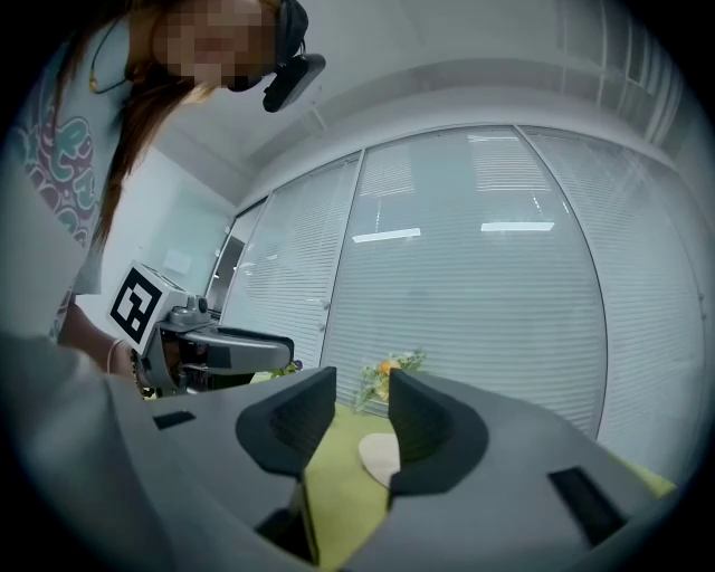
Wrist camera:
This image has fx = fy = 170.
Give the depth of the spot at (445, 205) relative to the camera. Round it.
64 centimeters

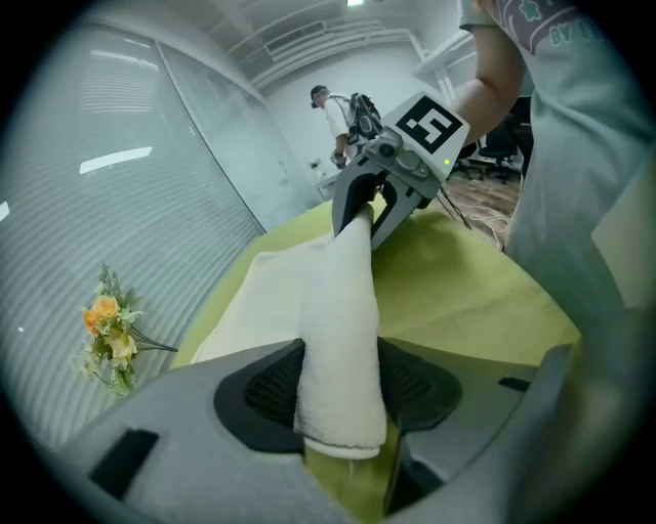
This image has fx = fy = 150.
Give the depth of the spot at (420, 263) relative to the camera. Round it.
16 centimeters

